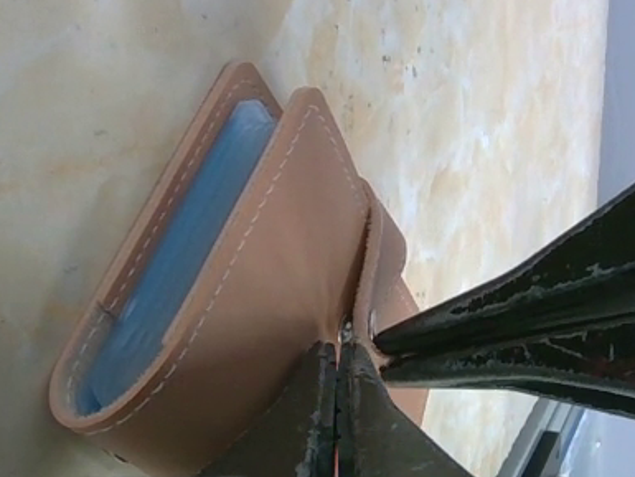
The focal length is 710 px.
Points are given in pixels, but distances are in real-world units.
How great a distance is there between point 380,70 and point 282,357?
0.331ft

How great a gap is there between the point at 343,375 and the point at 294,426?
0.092 ft

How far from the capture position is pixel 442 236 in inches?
10.21

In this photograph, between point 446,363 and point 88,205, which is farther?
point 446,363

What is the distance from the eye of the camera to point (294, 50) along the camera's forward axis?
16.4 cm

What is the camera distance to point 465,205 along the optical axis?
27.7 centimetres

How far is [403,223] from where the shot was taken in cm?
22.6

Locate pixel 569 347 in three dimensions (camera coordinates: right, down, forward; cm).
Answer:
(4.3, 1.9, 11.9)

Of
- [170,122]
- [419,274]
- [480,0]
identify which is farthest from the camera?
[480,0]

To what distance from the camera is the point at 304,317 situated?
140mm

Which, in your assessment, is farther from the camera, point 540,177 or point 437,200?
point 540,177

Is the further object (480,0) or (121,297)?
(480,0)

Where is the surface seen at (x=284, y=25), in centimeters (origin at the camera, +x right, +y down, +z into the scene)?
(-0.7, -4.7, 16.0)

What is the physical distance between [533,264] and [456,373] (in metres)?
0.03

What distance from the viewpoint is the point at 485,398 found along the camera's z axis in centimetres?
33.2

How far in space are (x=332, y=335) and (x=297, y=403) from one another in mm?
45

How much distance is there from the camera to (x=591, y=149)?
493mm

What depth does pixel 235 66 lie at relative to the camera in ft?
0.47

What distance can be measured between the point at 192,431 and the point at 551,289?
0.215ft

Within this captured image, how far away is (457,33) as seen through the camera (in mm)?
251

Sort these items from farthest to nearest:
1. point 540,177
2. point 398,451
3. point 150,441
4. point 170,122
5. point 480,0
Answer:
point 540,177, point 480,0, point 170,122, point 150,441, point 398,451

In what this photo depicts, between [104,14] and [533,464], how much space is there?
38.3cm

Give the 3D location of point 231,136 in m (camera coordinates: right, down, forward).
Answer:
(-0.017, -0.020, 0.140)
